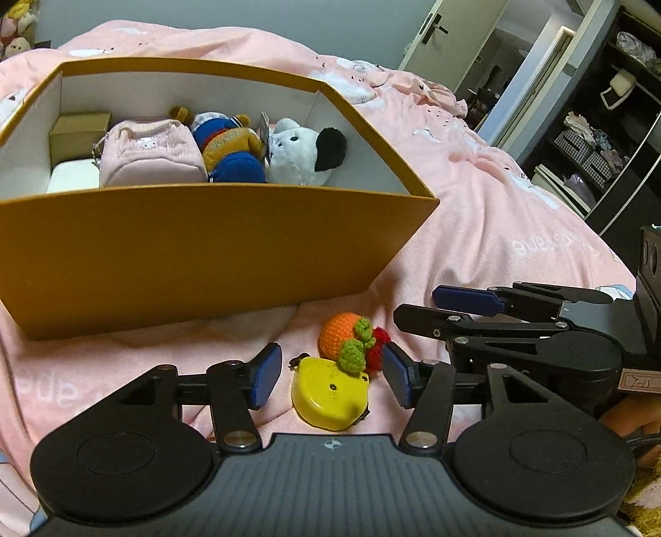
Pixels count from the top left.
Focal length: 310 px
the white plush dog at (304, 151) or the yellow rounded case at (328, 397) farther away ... The white plush dog
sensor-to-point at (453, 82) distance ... 200.3 centimeters
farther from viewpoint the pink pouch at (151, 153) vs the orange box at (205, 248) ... The pink pouch
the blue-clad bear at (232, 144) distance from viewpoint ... 23.4 centimeters
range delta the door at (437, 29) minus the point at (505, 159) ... 68.3 centimeters
